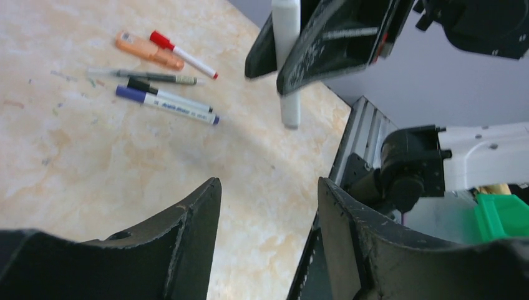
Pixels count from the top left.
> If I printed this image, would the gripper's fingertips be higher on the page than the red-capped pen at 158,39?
no
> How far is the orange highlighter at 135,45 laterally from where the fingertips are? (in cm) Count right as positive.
-17.0
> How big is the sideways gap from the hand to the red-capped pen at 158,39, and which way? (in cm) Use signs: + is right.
-15.3
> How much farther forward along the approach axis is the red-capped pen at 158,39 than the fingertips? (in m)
0.275
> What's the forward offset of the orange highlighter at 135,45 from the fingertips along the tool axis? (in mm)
238
